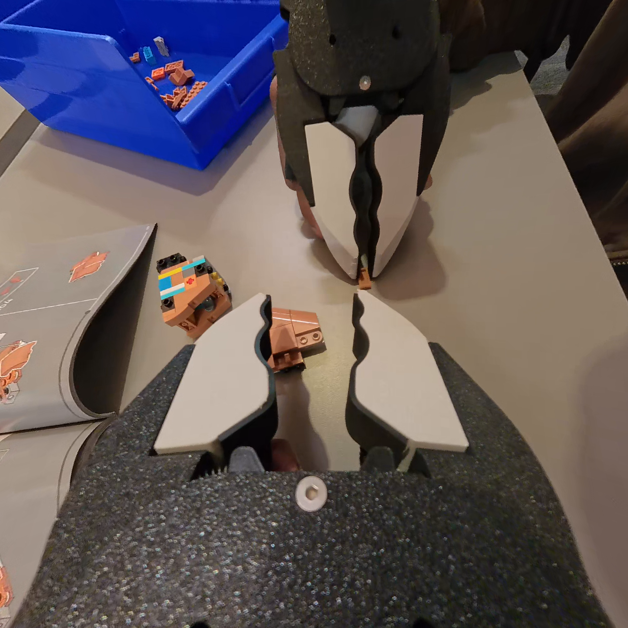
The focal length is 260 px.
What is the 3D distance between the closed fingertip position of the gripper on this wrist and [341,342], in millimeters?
43

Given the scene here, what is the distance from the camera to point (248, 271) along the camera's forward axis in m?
0.205

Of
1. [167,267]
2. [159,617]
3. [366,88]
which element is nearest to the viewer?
[159,617]

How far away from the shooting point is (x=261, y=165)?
9.94 inches

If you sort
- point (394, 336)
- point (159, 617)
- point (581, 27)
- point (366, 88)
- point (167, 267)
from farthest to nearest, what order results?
point (581, 27) → point (167, 267) → point (366, 88) → point (394, 336) → point (159, 617)

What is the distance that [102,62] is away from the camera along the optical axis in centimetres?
18.2

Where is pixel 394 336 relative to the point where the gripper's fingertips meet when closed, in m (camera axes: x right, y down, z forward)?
(0.030, 0.017, -0.048)

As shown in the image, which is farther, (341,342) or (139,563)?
(341,342)

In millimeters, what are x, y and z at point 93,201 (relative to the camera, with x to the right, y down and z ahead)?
(-220, -113, 264)

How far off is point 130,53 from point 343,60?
0.452 meters

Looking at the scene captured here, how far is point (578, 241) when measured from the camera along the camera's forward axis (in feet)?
0.580

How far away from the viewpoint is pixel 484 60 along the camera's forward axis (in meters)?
0.269

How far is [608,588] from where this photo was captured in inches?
4.39

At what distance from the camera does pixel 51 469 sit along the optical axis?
14.1 centimetres

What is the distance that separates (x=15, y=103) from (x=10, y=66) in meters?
0.209

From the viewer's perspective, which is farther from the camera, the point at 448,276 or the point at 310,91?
the point at 448,276

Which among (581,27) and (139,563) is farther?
(581,27)

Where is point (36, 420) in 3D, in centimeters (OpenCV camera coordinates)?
(-16.3, 6.2, 15.4)

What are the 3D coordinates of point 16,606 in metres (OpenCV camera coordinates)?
(-0.145, 0.143, 0.129)

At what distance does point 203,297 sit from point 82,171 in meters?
0.263

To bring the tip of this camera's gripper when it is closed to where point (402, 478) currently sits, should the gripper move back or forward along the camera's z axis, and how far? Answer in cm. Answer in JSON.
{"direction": "back", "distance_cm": 9.2}

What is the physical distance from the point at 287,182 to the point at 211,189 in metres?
0.099

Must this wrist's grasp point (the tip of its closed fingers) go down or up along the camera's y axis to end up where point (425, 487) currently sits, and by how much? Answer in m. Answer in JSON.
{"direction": "down", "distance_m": 0.043}

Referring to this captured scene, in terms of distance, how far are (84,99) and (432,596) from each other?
0.378m

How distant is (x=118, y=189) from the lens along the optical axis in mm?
266

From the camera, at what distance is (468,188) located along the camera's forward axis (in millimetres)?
208

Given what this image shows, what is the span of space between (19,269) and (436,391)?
0.335m
